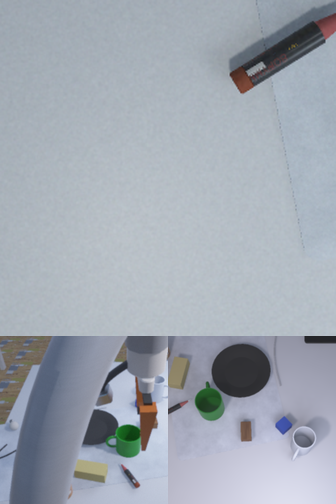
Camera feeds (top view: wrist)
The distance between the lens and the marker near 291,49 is 37.7 cm.
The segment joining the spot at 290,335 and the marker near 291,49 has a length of 25.8 cm.
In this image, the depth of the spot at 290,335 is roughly 49.1 cm.
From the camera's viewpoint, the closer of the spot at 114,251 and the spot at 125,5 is the spot at 125,5.
